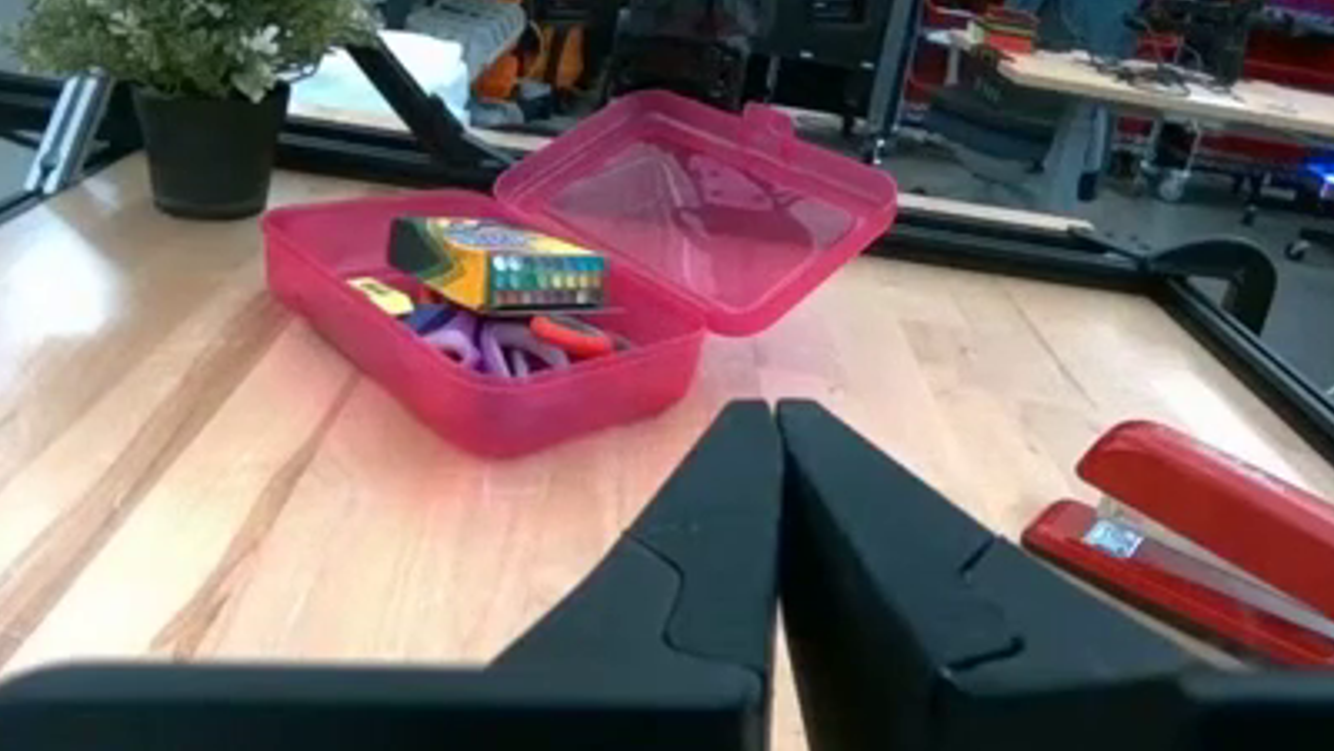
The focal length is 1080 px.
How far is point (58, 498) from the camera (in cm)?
37.4
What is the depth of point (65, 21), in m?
0.548
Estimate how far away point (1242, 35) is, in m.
2.725
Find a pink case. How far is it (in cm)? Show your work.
Pixel: (728, 211)
Edges: (346, 350), (886, 176)
Apparent size = sqrt((886 - 346)^2 + (350 - 176)^2) = 567 px
True size ≈ 29.2 cm
Distance from the camera = focal length * true size / apparent size = 1080 * 29.2 / 567 = 55.6 cm
